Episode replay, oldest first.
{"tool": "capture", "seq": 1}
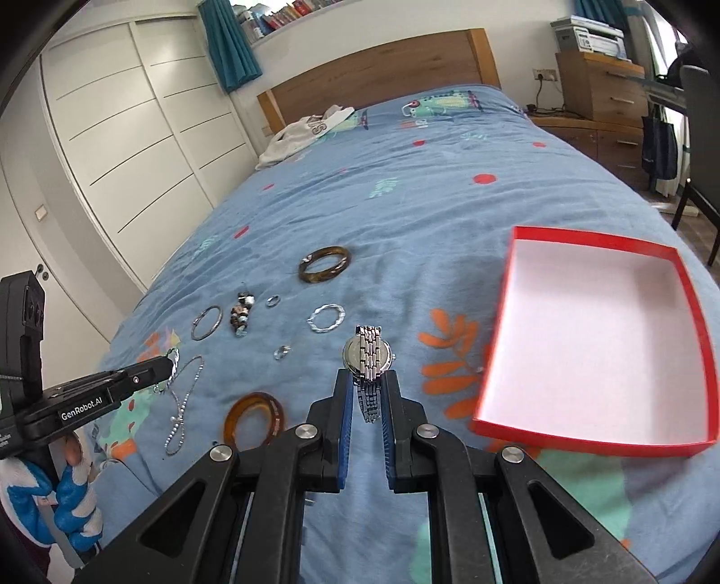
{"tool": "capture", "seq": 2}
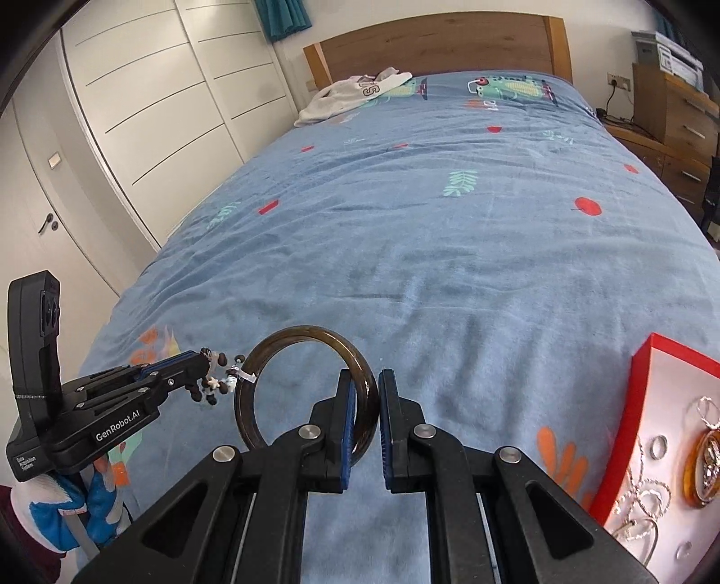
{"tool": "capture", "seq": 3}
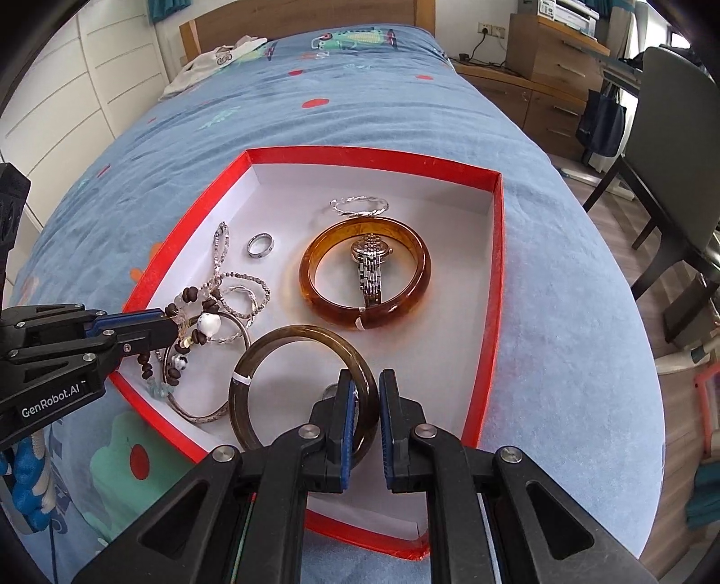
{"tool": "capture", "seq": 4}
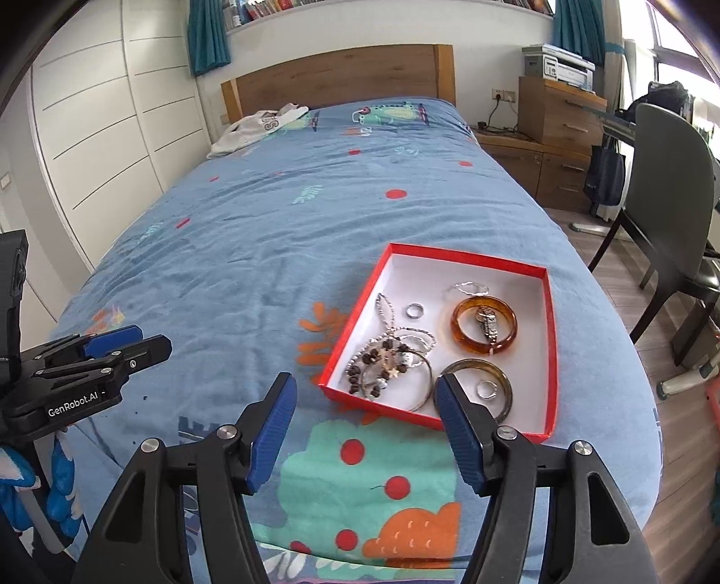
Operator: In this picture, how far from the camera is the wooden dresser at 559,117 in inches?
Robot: 39.7
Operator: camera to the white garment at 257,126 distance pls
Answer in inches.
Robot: 48.1
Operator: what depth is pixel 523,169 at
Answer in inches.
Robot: 51.7
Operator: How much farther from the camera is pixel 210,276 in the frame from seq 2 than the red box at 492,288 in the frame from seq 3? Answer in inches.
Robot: 10.8
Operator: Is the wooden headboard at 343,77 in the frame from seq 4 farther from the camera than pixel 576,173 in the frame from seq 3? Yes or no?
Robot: Yes.
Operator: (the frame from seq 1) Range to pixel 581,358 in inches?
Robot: 6.9
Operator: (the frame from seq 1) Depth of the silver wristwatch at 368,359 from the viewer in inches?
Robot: 4.7
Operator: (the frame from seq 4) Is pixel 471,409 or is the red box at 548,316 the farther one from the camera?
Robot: red box at 548,316
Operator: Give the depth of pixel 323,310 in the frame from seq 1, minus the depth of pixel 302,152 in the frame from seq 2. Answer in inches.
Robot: -16.4
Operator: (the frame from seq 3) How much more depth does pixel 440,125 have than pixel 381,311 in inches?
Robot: 5.0
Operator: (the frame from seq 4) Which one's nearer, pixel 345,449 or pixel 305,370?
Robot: pixel 345,449
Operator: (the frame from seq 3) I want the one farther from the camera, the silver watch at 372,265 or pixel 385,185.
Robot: pixel 385,185
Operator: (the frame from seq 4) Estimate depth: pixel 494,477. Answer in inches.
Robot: 2.4
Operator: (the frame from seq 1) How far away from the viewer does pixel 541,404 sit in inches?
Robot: 6.7
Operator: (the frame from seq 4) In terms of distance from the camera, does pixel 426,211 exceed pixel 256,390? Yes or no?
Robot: Yes.
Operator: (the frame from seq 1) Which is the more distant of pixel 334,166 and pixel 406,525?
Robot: pixel 334,166
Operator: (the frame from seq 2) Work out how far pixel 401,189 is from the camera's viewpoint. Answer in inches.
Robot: 15.8
